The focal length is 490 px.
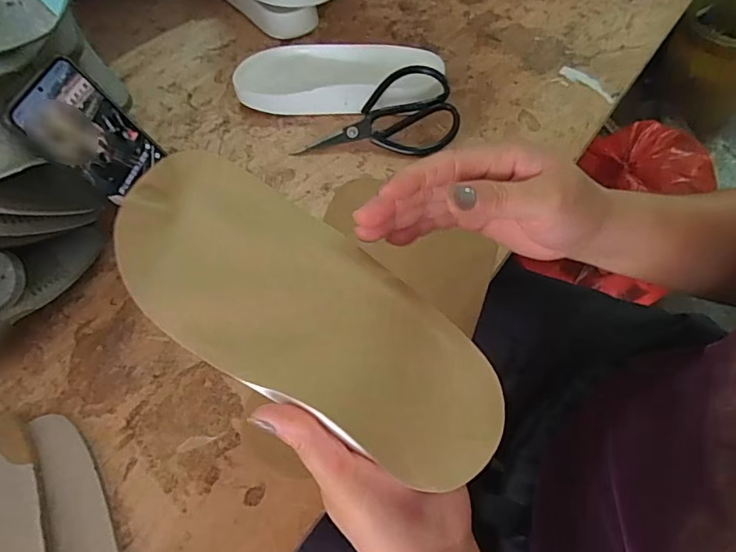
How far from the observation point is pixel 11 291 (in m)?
0.39

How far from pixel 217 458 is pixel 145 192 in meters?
0.20

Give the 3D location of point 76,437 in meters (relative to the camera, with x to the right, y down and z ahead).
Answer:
(-0.223, 0.124, 0.371)

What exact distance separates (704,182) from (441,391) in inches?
44.15

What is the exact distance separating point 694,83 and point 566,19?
103.6 centimetres

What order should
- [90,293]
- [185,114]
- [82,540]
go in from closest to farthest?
1. [82,540]
2. [90,293]
3. [185,114]

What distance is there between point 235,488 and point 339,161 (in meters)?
0.32

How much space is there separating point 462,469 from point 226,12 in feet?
2.20

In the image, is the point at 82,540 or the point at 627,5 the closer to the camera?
the point at 82,540

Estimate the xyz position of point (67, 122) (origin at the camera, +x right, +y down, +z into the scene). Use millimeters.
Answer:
(-235, -120, 379)

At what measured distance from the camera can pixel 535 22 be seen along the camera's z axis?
607 millimetres

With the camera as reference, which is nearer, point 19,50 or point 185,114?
point 19,50

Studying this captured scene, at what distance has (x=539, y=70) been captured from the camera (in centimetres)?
55.8

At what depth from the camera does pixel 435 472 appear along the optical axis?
23.2 centimetres

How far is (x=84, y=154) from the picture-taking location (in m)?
0.39

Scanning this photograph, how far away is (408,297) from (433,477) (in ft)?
0.32

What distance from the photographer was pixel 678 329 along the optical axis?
0.49 metres

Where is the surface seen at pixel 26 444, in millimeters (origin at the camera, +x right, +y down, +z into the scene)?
(-255, 126, 364)

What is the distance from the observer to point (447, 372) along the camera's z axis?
256mm

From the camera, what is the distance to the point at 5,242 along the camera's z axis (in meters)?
0.40

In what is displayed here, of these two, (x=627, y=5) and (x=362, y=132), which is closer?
(x=362, y=132)

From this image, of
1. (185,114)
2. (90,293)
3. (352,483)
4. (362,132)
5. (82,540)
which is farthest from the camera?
(185,114)

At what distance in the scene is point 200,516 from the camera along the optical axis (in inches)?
13.35
